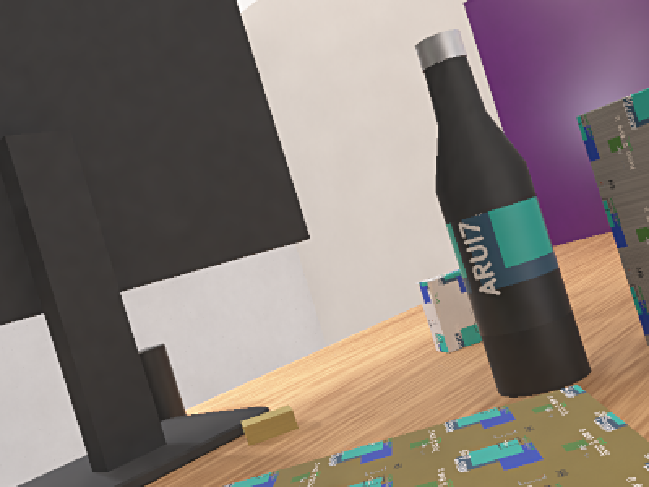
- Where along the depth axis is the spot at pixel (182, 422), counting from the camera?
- Around 67.5 centimetres.
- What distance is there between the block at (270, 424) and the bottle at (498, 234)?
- Around 23.0 centimetres.
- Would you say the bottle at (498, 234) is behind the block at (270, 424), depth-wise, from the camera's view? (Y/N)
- N.
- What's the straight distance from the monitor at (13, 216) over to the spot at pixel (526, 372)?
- Around 40.7 centimetres.
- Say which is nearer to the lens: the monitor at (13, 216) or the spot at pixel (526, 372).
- The spot at pixel (526, 372).
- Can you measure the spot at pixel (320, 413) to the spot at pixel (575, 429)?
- Around 30.4 centimetres.
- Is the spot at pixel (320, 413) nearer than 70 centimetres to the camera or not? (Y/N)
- Y.
